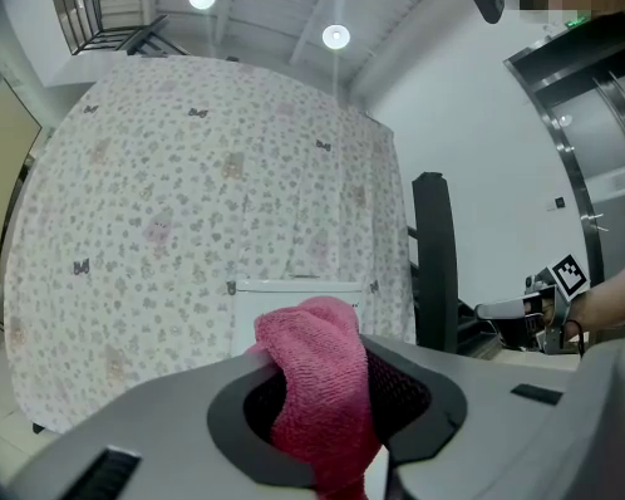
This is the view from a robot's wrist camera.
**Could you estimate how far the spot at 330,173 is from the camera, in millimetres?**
856 mm

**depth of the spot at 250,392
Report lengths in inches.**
2.3 in

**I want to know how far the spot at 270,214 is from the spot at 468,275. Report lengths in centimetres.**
211.4 cm

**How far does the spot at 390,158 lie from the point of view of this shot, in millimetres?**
1074 mm

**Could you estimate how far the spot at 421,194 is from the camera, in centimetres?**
92.7 cm

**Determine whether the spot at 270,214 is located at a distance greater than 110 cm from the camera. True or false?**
false

